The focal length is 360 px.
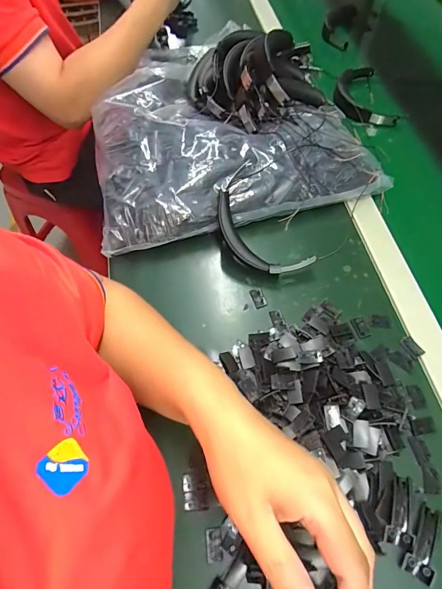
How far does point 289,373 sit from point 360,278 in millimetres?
170

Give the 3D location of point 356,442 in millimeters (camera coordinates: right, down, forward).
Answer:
(134, 146, 357)

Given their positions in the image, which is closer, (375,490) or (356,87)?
(375,490)

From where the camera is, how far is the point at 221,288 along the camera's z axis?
46.8cm

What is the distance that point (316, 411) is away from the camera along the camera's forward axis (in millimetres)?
371

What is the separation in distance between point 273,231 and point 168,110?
0.26 m

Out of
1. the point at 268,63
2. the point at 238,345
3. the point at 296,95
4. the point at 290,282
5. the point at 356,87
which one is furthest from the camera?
the point at 356,87

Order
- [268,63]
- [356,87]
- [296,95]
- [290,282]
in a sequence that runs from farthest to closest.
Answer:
[356,87] > [296,95] > [268,63] > [290,282]

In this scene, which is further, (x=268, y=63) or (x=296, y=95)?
(x=296, y=95)

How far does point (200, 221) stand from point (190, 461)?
0.944 feet

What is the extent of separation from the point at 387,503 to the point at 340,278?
254 mm

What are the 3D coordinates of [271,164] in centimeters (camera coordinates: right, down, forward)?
(6.7, -17.2, 47.9)

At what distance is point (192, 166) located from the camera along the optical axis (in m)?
0.47

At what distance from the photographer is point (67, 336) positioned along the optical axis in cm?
23.1

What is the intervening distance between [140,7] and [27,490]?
2.487 ft

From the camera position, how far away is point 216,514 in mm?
343

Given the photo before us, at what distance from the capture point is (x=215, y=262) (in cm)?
49.6

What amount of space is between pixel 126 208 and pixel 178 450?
0.30 meters

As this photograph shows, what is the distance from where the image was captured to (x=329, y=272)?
47.8 cm

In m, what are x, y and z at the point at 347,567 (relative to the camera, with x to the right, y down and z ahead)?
(0.067, 0.144, 0.191)

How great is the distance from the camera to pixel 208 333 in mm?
435

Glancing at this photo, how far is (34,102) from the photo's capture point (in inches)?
25.34

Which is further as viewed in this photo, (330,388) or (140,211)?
(140,211)
